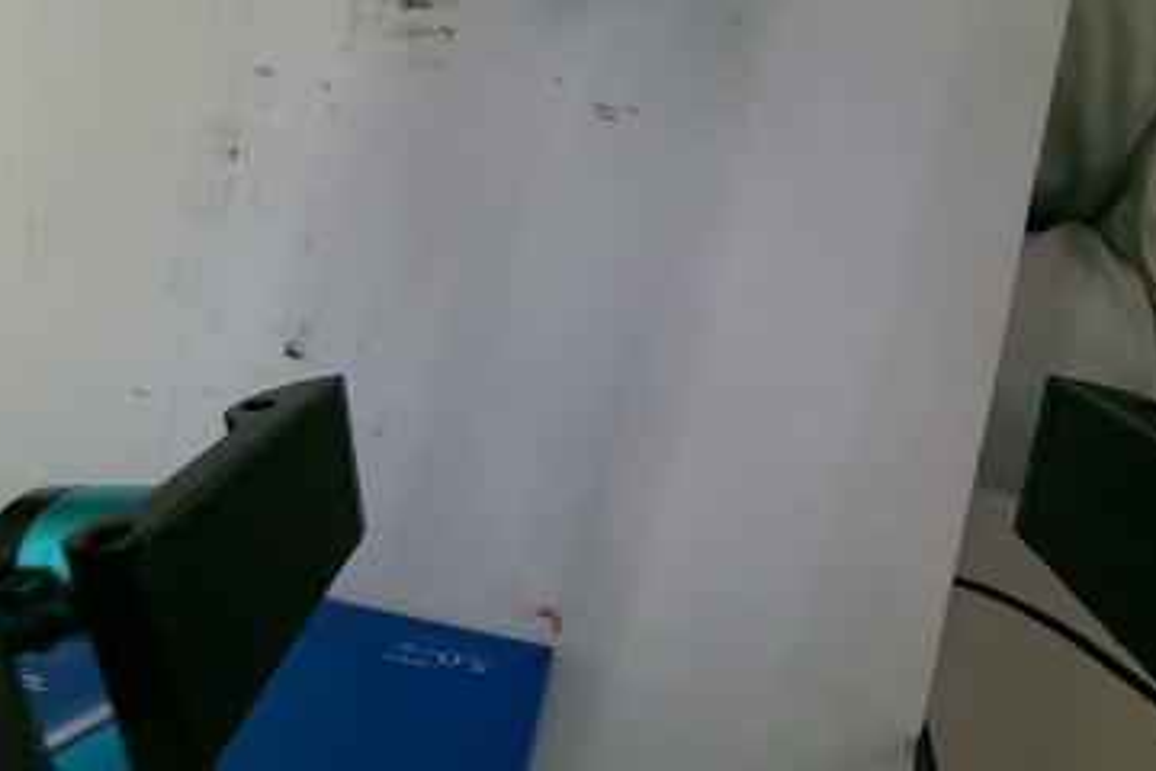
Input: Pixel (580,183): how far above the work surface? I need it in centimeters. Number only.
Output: 0.0
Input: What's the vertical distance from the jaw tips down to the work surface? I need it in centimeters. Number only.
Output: 14.2
